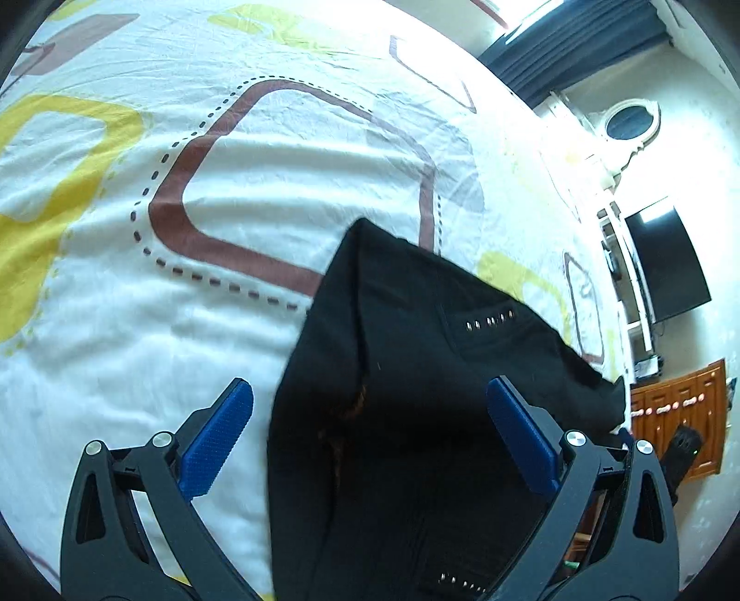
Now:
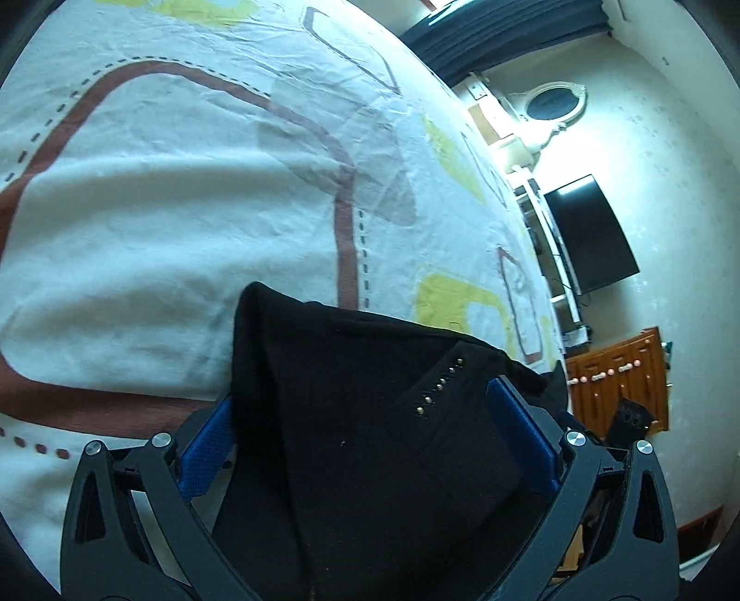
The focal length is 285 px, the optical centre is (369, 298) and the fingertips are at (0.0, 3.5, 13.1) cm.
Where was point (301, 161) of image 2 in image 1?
[397, 157]
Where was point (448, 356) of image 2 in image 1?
[501, 306]
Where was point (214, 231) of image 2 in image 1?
[341, 188]
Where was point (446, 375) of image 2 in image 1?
[496, 317]
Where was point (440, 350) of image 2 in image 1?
[495, 300]
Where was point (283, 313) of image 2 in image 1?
[378, 240]
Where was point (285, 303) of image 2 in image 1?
[381, 235]
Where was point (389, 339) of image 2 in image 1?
[453, 275]
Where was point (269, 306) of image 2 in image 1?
[369, 234]
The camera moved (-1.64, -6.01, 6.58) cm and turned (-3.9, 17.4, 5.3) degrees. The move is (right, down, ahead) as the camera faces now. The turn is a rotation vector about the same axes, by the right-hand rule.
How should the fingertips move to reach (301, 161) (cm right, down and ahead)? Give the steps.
Match in image 1: (397, 157)
Lens distortion: too large to triangulate
Estimated depth ≈ 17.2 cm
Right of the camera ≈ -4.6 cm
Down from the camera ≈ -9.2 cm
From the fingertips = (right, down, depth) - fingertips = (-4.6, -9.2, 17.2) - (0.0, 3.5, 13.1) = (-4.6, -12.7, 4.1) cm
Is that point where the fingertips would close? no
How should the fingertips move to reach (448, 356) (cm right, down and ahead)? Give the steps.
Match in image 1: (501, 306)
Lens distortion: small
Corrected for the turn = (501, 306) rotated by (3.9, -17.4, -5.3) degrees = (406, 279)
Parallax in y = 279 - 356 = -77 px
Pixels from centre = 279 - 298 = -19 px
Depth = (focal length * move down - pixels from centre * move ahead) / parallax = (285 * (-6.01) - (-19) * 6.58) / (-77) = (-1712.85 - (-125.02)) / (-77) = -1587.83 / (-77) = 20.6 cm
Right of the camera ≈ 6.0 cm
Down from the camera ≈ 4.4 cm
From the fingertips = (right, down, depth) - fingertips = (6.0, 4.4, 20.6) - (0.0, 3.5, 13.1) = (6.0, 0.9, 7.5) cm
Is that point where the fingertips would close? no
